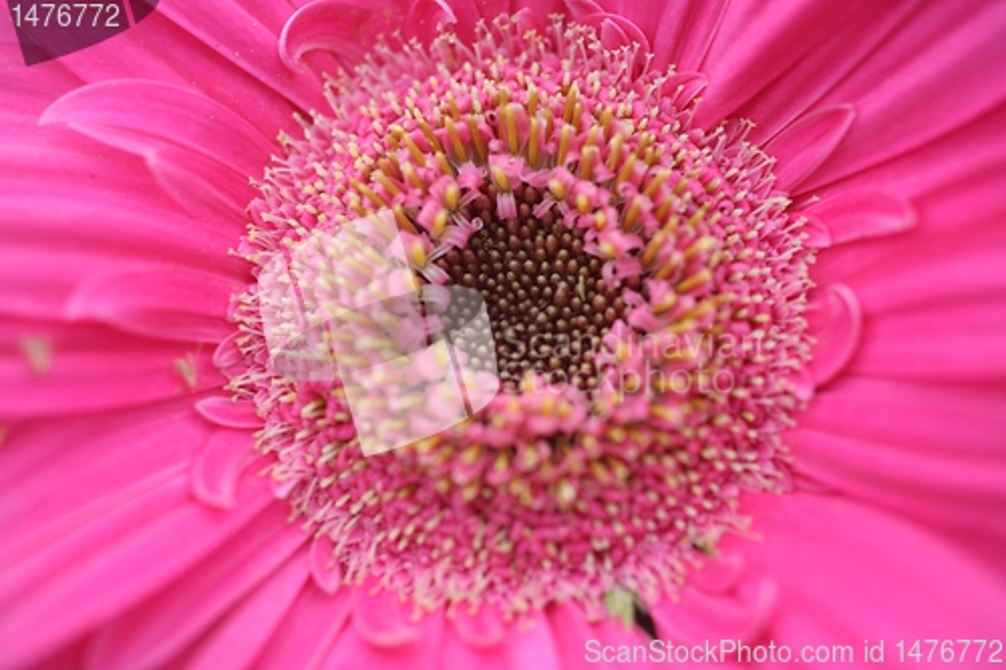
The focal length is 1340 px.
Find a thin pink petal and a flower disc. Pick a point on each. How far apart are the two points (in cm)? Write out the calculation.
Thin pink petal: pixel (161, 123), depth: about 7.9 cm
Flower disc: pixel (566, 302), depth: about 8.1 cm
Difference in the image plane: about 2.6 cm
Depth difference = 8.1 - 7.9 = 0.2 cm
Total distance = sqrt(difference in the image plane^2 + depth difference^2) = sqrt(2.6^2 + 0.2^2) = 2.6 cm
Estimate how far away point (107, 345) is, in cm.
7.4
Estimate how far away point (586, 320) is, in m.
0.080
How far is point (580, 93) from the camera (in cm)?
8.5
